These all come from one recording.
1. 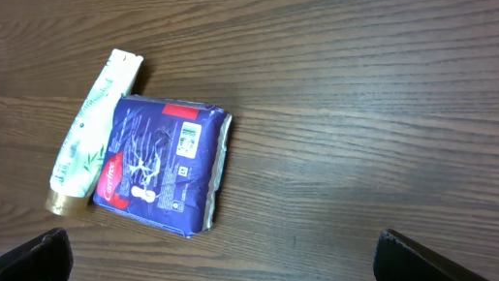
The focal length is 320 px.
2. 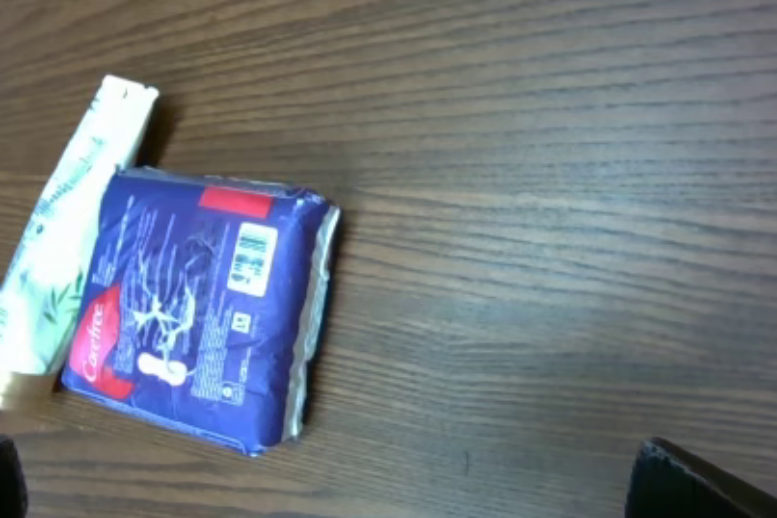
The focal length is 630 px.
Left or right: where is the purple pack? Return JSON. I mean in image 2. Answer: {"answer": "left"}
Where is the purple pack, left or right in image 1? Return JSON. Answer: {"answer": "left"}
